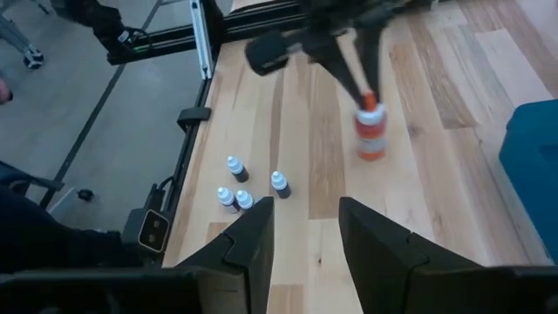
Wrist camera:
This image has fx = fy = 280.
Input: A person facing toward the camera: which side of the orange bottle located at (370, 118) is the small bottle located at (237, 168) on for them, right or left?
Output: right
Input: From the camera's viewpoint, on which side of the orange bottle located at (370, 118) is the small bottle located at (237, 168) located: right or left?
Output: left
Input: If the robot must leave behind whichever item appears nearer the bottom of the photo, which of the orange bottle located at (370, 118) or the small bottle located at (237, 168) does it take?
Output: the orange bottle
